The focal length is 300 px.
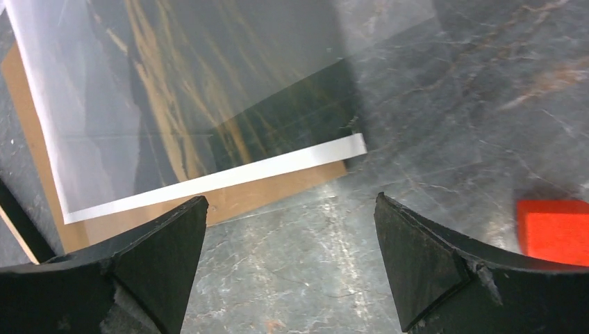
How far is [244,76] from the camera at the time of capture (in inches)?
8.57

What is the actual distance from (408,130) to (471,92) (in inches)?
1.43

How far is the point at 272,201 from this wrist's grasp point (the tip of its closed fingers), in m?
0.073

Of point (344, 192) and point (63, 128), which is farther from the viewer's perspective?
point (63, 128)

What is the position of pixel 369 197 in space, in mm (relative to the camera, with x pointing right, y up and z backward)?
(48, -18, -187)

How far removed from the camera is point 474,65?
15.1 centimetres

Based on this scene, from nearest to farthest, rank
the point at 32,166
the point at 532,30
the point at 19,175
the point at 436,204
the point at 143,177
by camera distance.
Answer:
the point at 532,30 < the point at 436,204 < the point at 143,177 < the point at 32,166 < the point at 19,175

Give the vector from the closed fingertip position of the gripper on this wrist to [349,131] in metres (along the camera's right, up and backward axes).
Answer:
(0.037, 0.039, -0.036)

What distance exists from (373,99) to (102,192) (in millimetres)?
309

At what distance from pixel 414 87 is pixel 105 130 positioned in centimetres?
30.0

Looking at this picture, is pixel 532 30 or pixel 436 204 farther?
pixel 436 204

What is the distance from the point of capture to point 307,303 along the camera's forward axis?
0.727 ft

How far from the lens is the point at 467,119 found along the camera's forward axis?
156 millimetres

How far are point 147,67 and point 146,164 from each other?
0.089 meters

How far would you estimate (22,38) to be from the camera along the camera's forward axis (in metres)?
0.368

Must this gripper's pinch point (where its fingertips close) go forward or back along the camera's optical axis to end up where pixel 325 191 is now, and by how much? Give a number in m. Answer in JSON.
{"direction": "forward", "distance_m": 0.052}

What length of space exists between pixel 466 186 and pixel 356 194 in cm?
6.1

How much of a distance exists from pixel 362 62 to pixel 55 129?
377mm

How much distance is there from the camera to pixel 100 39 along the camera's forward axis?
29.4cm

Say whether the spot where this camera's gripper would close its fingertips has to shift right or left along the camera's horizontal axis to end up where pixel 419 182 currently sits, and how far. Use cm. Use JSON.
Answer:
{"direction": "right", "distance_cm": 7.4}

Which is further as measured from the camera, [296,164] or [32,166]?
[32,166]

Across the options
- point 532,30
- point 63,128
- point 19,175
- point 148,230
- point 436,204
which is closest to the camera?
point 148,230

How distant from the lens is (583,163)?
13.6cm

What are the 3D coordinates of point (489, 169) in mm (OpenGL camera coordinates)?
(102, -1, -154)

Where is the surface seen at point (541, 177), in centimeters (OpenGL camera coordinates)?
(12.1, -0.4, -14.4)

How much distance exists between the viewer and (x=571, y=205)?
5.21 inches

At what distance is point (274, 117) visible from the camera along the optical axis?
210mm
